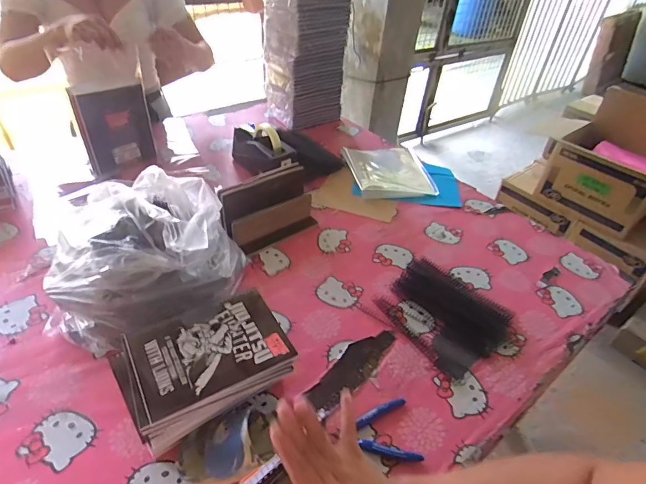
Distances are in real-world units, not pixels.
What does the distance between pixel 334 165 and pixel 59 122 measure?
1175 millimetres

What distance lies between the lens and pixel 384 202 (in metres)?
1.013

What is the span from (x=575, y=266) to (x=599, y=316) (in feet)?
0.492

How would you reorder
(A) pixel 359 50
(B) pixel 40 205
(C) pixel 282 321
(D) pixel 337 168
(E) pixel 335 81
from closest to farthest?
1. (C) pixel 282 321
2. (D) pixel 337 168
3. (E) pixel 335 81
4. (B) pixel 40 205
5. (A) pixel 359 50

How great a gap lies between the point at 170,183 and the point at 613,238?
1798 millimetres

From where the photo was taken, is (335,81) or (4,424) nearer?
(4,424)

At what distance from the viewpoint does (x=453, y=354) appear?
677 mm

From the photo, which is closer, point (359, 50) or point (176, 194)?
point (176, 194)

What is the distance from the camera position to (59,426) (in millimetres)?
549

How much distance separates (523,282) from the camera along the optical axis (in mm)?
832

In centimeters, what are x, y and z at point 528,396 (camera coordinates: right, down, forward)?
(31.7, 23.8, 62.5)

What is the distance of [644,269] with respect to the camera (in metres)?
1.673

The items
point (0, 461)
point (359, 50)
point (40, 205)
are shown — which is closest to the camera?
point (0, 461)

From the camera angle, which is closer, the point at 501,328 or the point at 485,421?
the point at 485,421

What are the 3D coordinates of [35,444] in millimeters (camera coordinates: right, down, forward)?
(-375, 265, 529)

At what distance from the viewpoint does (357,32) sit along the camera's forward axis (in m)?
2.148

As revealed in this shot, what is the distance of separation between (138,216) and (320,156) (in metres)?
0.629

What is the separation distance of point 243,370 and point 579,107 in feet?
7.567

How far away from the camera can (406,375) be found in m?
0.644

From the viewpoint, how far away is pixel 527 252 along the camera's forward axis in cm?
89.8

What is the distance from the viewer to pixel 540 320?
2.438 ft

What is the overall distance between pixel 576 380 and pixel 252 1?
2.051 meters

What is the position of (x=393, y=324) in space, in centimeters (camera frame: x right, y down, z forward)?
(12.6, 14.6, 72.1)
